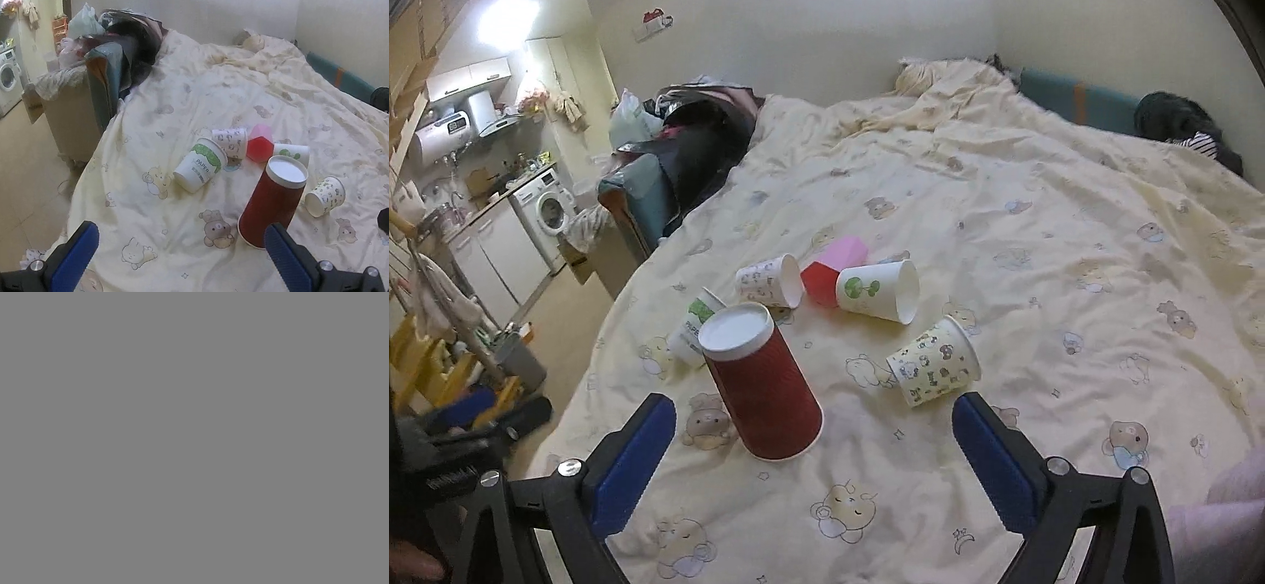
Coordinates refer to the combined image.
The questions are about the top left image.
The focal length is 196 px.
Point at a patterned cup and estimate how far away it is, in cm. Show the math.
Location: (230, 141)
Opposite edges: (228, 128), (230, 158)
Apparent size = sqrt((230 - 228)^2 + (158 - 128)^2) = 30 px
Real size ≈ 6.3 cm
Distance from the camera = focal length * real size / apparent size = 196 * 6.3 / 30 = 41.2 cm
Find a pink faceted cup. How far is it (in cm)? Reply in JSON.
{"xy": [259, 145], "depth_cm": 40.2}
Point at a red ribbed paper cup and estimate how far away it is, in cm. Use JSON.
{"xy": [270, 199], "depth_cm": 23.0}
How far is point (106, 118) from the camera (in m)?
0.581
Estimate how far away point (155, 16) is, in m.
1.239
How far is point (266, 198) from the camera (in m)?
0.234
